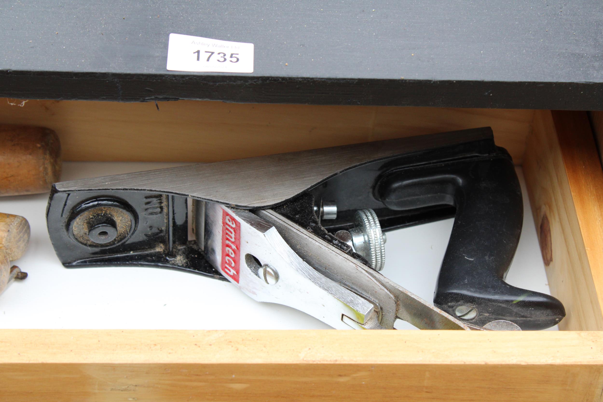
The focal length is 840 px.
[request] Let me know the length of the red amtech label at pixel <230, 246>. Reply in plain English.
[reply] I'd say 34 millimetres.
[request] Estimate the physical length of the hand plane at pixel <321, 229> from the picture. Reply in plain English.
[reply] It measures roughly 234 millimetres.
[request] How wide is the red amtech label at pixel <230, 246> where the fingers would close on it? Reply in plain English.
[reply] 9 millimetres
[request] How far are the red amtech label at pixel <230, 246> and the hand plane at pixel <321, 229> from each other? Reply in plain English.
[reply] 47 millimetres or so.
